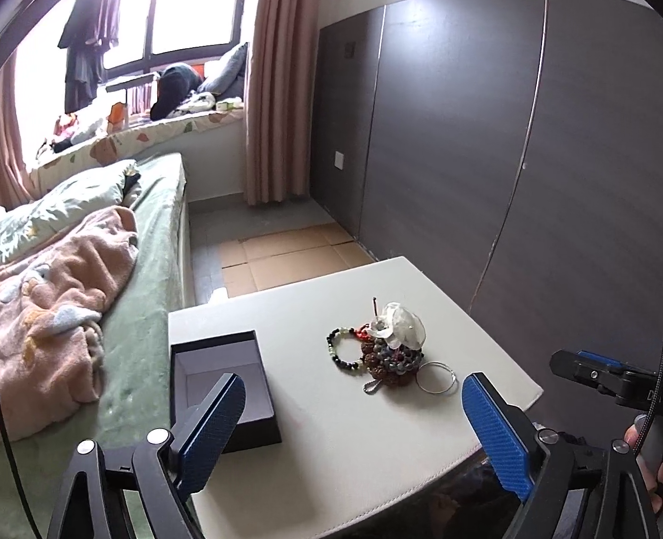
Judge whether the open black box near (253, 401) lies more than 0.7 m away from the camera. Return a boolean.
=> False
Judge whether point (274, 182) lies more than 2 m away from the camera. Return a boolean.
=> False
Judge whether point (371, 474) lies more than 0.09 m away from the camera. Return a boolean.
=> True
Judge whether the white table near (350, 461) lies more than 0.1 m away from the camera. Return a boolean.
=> True
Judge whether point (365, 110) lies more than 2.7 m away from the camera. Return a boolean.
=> False
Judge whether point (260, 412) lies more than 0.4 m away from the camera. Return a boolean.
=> False
